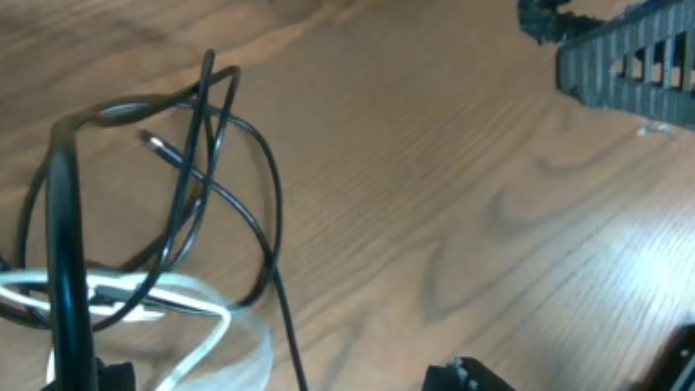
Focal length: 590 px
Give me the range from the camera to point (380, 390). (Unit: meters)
0.397 m
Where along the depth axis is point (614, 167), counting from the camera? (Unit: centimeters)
56.2 cm
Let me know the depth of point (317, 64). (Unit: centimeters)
43.1 cm
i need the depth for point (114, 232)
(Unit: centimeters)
33.4 cm
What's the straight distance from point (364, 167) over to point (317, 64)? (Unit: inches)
3.3 in
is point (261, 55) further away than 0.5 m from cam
no
